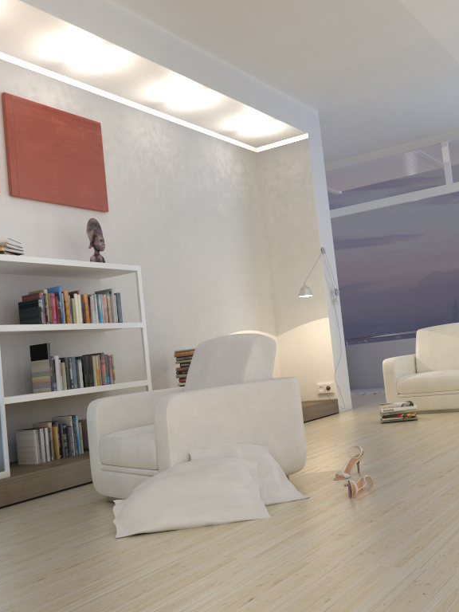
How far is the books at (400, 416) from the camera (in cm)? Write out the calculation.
Endpoints: (381, 417), (416, 414)
Real span ≈ 32.2 cm
Span in the image = √((416 − 381)² + (417 − 414)²) = 35 px
Focal length ≈ 710 px
Distance from the camera = focal length × real span ÷ span in the image = 710 × 32.2 ÷ 35 = 653.2 cm
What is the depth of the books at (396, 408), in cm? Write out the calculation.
Endpoints: (379, 410), (416, 406)
Real span ≈ 33.7 cm
Span in the image = √((416 − 379)² + (410 − 406)²) = 37 px
Distance from the camera = focal length × real span ÷ span in the image = 710 × 33.7 ÷ 37 = 646.7 cm
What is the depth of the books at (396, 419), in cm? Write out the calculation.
Endpoints: (380, 419), (417, 416)
Real span ≈ 33.4 cm
Span in the image = √((417 − 380)² + (419 − 416)²) = 37 px
Distance from the camera = focal length × real span ÷ span in the image = 710 × 33.4 ÷ 37 = 640.9 cm
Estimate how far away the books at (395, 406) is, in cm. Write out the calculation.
Endpoints: (380, 410), (415, 405)
Real span ≈ 32.6 cm
Span in the image = √((415 − 380)² + (410 − 405)²) = 35 px
Distance from the camera = focal length × real span ÷ span in the image = 710 × 32.6 ÷ 35 = 661.3 cm
